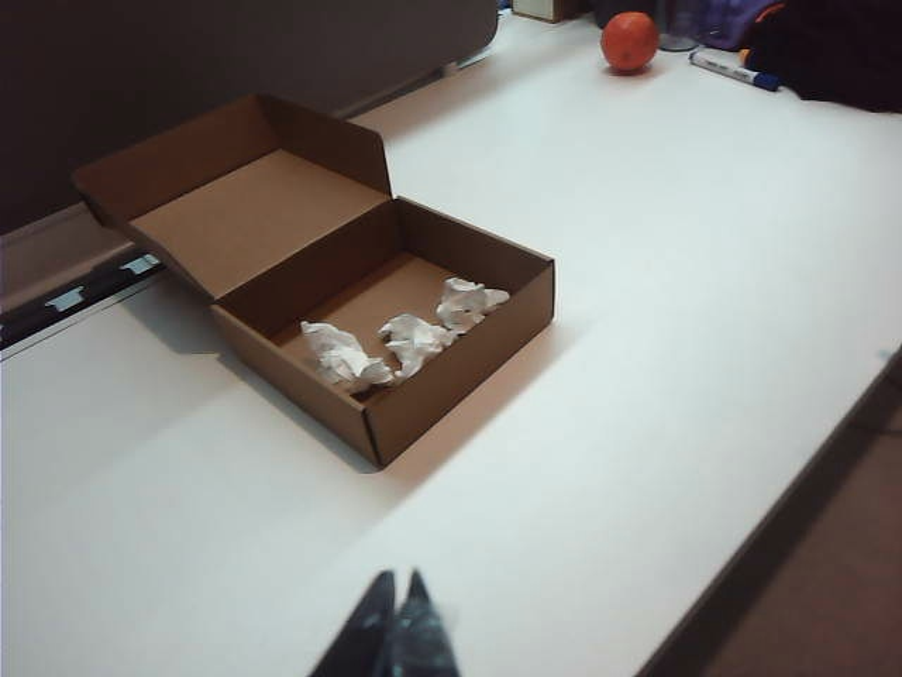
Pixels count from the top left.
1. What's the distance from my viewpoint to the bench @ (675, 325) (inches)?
20.8
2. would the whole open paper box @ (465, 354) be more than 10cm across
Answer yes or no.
Yes
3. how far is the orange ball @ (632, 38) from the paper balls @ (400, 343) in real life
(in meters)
0.609
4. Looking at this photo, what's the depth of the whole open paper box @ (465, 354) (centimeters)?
46.4
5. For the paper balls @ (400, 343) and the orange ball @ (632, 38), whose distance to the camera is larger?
orange ball
